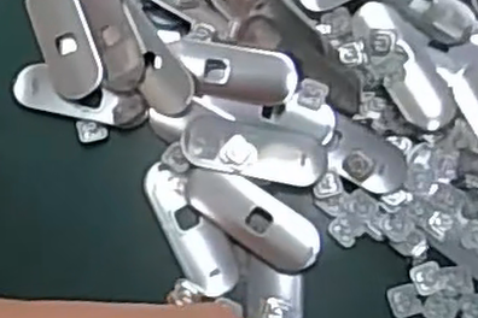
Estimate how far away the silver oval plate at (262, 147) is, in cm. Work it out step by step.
Opposite edges: (180, 136), (326, 166)
True size ≈ 5.2 cm
Apparent size = sqrt((326 - 180)^2 + (166 - 136)^2) = 149 px
Focal length ≈ 860 px
Distance from the camera = focal length * true size / apparent size = 860 * 5.2 / 149 = 30.0 cm
